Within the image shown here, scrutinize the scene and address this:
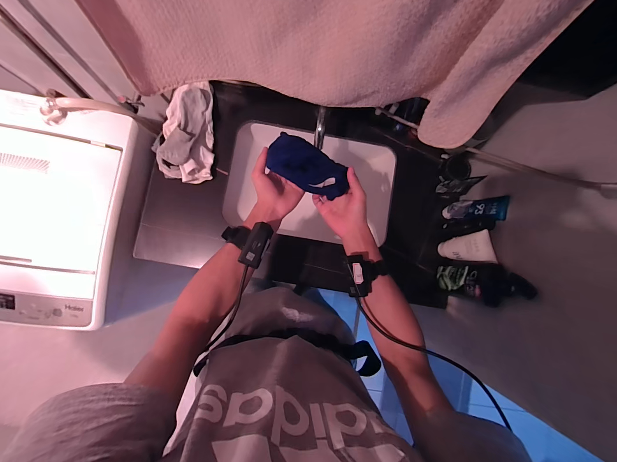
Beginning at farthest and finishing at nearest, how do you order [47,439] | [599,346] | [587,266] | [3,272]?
[3,272], [587,266], [599,346], [47,439]

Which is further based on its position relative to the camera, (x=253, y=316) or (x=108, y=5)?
(x=253, y=316)

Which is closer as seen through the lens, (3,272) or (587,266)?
(587,266)

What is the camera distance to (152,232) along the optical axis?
645 mm

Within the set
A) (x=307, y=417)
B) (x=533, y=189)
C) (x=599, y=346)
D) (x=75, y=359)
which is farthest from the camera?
(x=75, y=359)

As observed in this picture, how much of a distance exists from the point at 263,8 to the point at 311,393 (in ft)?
1.525

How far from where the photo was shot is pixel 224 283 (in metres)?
0.395

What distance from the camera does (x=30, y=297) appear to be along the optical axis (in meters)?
0.573

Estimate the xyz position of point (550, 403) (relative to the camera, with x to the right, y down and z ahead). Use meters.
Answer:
(0.359, 0.256, 0.384)

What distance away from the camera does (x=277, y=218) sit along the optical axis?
0.471 meters

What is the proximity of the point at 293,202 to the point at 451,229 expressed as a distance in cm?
40.1

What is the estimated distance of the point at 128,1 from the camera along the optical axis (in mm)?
330

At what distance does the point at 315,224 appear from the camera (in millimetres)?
744

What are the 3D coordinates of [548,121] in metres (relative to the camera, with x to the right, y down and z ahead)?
(0.439, -0.200, 0.473)

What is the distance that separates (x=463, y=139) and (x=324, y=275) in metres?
0.406

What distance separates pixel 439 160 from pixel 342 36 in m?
0.494

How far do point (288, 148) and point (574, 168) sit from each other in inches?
18.83

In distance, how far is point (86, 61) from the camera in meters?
0.704

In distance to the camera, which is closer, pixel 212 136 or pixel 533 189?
pixel 533 189

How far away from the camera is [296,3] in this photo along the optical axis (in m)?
0.295

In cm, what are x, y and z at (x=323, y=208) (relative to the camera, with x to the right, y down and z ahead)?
(3.0, -4.7, 52.8)

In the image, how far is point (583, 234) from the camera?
0.382m

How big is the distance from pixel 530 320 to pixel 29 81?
59.63 inches
